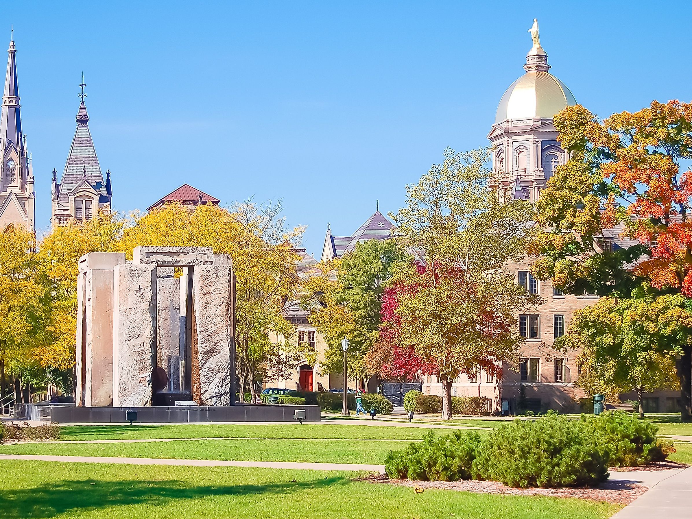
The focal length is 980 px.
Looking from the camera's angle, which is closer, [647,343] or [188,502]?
[188,502]

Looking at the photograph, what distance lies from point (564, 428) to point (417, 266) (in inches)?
1491

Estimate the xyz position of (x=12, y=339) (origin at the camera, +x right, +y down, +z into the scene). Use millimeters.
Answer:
(-18134, 4341, 52922)

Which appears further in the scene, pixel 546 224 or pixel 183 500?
pixel 546 224

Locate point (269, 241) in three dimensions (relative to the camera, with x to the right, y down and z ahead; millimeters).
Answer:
(-4187, -999, 53444)

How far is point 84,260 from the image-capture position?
35.6m

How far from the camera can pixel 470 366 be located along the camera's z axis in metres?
45.0

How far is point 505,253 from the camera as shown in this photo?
45421mm

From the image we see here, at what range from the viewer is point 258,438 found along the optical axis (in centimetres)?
2458

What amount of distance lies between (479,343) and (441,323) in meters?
1.97

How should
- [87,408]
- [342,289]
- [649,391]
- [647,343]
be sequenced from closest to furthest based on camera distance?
[87,408] < [647,343] < [649,391] < [342,289]

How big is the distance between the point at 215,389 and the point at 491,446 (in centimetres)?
1926

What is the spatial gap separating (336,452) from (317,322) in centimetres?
3424

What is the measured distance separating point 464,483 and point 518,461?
97 centimetres

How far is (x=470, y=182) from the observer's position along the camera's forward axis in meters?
45.1

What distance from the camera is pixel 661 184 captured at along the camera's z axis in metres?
37.9

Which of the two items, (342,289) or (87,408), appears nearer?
(87,408)

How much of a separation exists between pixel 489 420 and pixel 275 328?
44.8 ft

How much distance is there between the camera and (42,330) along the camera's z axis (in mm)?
53930

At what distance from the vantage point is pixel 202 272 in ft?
109

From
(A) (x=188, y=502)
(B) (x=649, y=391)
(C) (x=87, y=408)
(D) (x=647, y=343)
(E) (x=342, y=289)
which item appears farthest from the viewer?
(E) (x=342, y=289)

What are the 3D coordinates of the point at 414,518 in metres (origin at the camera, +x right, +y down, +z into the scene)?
(0.82, 3.08, 11.61)

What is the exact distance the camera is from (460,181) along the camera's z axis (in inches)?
1774
